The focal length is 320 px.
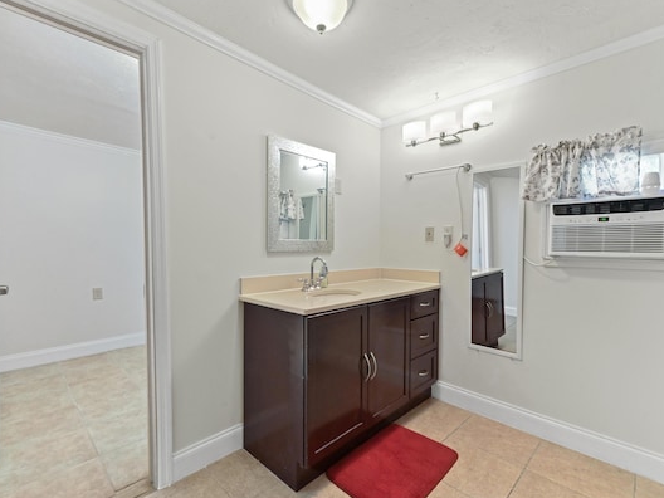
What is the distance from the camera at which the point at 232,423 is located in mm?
1835

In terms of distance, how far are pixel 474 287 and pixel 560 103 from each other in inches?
50.3

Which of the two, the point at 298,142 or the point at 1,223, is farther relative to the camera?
the point at 1,223

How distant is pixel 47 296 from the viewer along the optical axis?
3.10 meters

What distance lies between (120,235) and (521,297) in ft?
13.1

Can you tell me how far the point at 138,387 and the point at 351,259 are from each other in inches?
82.2

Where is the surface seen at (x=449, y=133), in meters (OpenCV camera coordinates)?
(0.88, -0.86, 2.41)

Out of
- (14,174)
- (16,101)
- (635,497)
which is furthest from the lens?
(14,174)

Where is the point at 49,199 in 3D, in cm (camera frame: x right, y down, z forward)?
(-281, -49, 312)

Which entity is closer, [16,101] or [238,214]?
[238,214]

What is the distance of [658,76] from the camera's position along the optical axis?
5.53 feet

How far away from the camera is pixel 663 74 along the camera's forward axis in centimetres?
167

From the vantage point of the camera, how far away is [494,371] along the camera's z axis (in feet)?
7.31

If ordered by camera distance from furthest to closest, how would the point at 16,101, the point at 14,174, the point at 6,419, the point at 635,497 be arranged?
1. the point at 14,174
2. the point at 16,101
3. the point at 6,419
4. the point at 635,497

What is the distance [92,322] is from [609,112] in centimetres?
469

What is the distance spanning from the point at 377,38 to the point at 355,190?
1.14 meters

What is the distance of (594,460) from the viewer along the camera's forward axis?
1798 millimetres

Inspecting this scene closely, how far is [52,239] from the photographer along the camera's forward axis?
313cm

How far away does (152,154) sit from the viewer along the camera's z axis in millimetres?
1538

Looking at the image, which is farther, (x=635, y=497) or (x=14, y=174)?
(x=14, y=174)

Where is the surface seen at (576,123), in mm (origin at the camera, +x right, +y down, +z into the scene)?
(1458, -745, 1924)

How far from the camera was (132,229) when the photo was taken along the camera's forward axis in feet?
12.1

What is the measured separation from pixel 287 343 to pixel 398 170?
72.5 inches
